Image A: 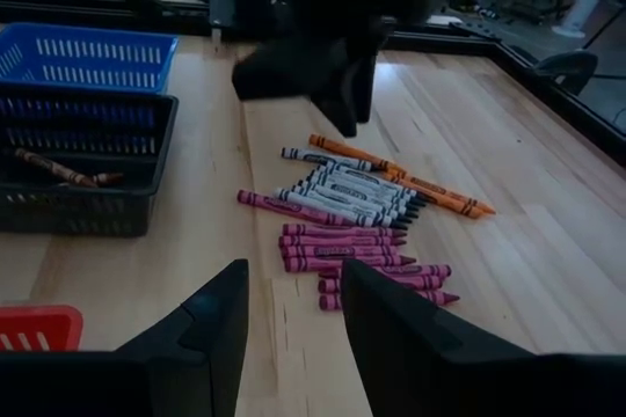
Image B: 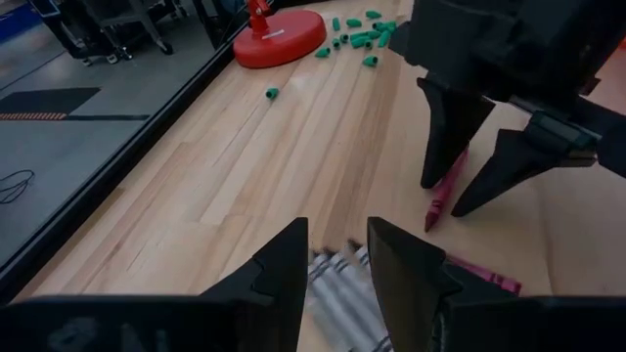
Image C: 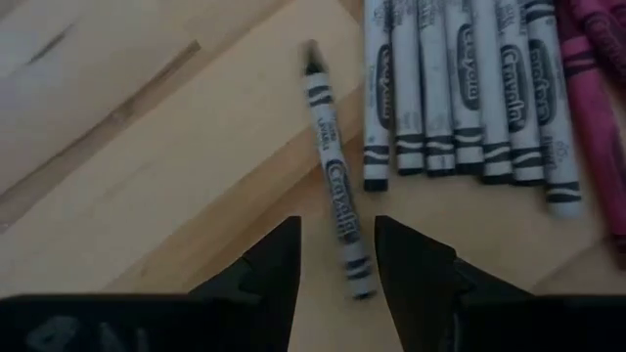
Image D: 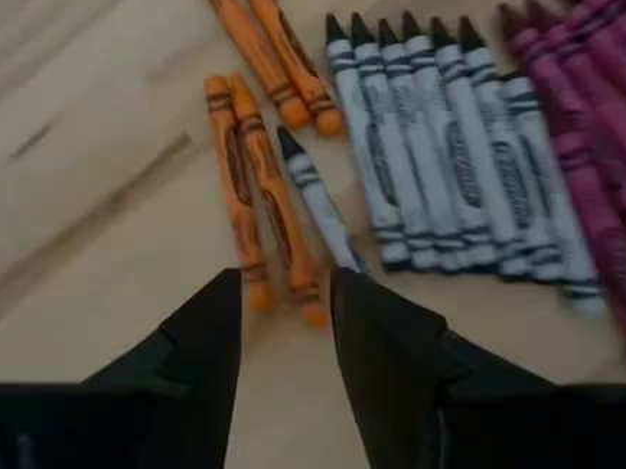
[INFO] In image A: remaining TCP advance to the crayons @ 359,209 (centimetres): 17
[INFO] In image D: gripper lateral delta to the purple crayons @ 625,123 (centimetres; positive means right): 11
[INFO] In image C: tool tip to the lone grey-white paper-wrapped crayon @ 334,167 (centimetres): 2
